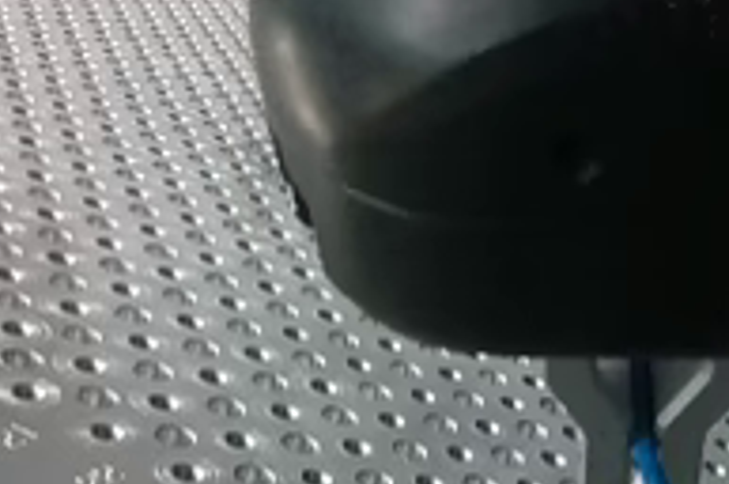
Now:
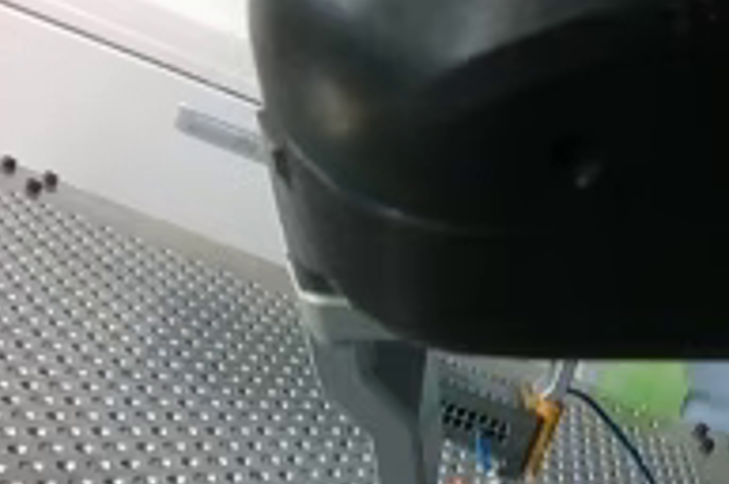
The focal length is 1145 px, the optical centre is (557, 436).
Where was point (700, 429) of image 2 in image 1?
out of view
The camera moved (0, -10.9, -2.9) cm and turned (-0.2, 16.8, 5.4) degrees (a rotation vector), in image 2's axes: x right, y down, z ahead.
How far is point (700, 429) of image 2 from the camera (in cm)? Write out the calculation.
In image 1: out of view, so can't triangulate
Estimated depth ≈ 87.0 cm
